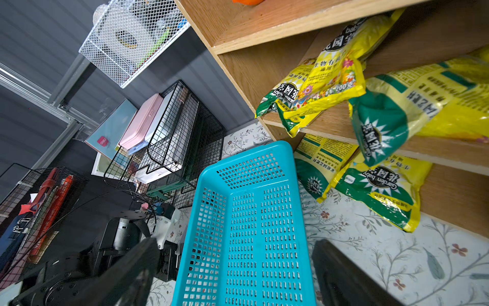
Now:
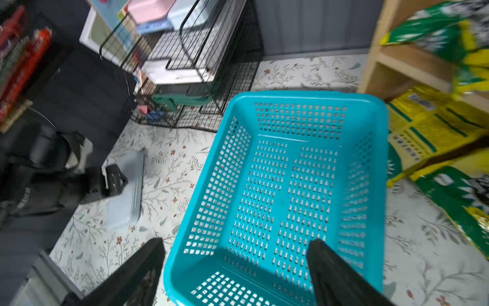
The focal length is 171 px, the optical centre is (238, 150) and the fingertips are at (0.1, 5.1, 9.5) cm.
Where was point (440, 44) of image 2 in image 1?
[277, 110]
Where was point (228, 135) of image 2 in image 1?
[202, 203]
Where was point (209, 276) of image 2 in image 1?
out of view
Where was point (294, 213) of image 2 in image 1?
[270, 250]
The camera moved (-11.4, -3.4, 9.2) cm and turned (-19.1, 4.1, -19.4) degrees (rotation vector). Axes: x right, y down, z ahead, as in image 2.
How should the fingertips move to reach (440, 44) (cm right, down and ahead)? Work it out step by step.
Match in image 1: (277, 110)
Lens distortion: small
Without the rotation = (277, 110) rotated by (19.1, -4.1, 19.4) degrees = (291, 61)
Parallax in x = 291 - 440 = -149 px
Pixels from centre = 291 - 238 = 53 px
Depth = (focal length × move right - pixels from centre × move ahead) / parallax = (171 × (-11.4) - 53 × 9.2) / (-149) = (-1949.4 - 487.6) / (-149) = -2437 / (-149) = 16.4 cm
Right of the camera ≈ 19.5 cm
Down from the camera ≈ -9.5 cm
Offset = (right, down, depth) - fingertips = (19.5, -9.5, 16.4) - (0.1, 5.1, 9.5) = (19.4, -14.6, 6.9) cm
Would closing now pinch that exact spot? no
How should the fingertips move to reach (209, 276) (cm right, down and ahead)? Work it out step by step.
Match in image 1: out of view, so can't triangulate
Estimated depth ≈ 28.8 cm
Right of the camera ≈ -4.8 cm
Down from the camera ≈ 19.7 cm
Offset = (right, down, depth) - fingertips = (-4.8, 19.7, 28.8) - (0.1, 5.1, 9.5) = (-4.9, 14.6, 19.3) cm
Would closing now pinch that exact spot? no
